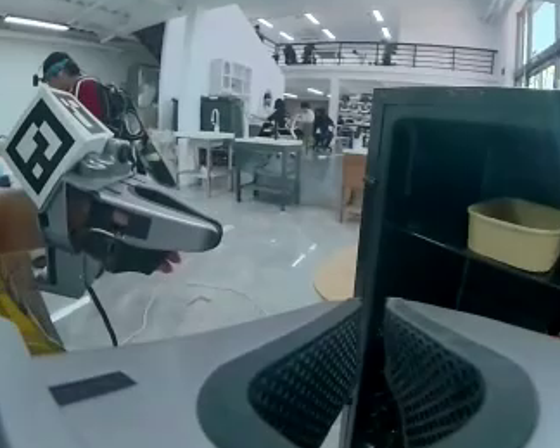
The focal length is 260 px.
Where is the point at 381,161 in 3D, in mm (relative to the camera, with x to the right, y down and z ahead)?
(112, -70, 274)

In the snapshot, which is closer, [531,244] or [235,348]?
[235,348]

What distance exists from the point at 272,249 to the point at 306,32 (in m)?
3.960

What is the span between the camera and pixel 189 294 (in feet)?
5.498

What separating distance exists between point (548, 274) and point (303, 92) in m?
4.749

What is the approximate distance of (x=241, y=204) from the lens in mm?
3191

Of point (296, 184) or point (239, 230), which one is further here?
point (296, 184)

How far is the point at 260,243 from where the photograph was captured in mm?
2341

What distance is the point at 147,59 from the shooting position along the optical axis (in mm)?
3832

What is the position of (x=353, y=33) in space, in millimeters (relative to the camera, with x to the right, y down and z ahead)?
(1059, -3240, 3628)

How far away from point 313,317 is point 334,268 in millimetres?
969

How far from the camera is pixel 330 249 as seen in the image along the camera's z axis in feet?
7.202

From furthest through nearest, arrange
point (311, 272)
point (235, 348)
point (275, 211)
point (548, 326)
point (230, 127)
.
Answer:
1. point (230, 127)
2. point (275, 211)
3. point (311, 272)
4. point (548, 326)
5. point (235, 348)

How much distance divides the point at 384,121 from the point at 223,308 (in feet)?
4.941

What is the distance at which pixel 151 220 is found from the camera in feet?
0.729

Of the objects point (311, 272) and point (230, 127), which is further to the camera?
point (230, 127)

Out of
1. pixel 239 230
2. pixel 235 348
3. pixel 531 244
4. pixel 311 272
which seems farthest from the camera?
pixel 239 230

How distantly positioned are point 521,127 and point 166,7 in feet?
15.368

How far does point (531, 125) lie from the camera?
0.114 metres

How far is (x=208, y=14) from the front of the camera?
3235mm

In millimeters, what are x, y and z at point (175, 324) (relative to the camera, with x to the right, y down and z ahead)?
(-569, 531, 1436)

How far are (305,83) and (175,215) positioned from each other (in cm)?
470.9

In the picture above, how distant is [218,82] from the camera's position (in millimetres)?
3708
